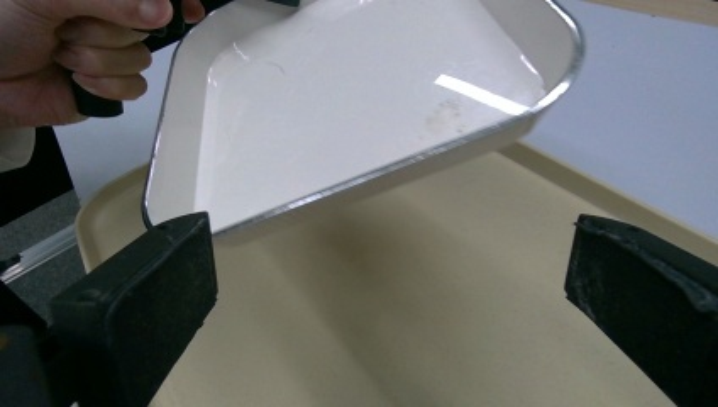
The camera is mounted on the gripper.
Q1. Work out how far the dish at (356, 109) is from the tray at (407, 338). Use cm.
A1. roughly 11.4 cm

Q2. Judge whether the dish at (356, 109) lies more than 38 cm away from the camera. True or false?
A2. False

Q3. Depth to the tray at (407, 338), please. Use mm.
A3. I'd say 184 mm.

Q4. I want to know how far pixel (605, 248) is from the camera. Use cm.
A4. About 7.7 cm.

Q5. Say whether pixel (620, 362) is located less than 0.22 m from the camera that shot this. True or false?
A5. True

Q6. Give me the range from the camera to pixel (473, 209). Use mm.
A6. The depth is 227 mm.

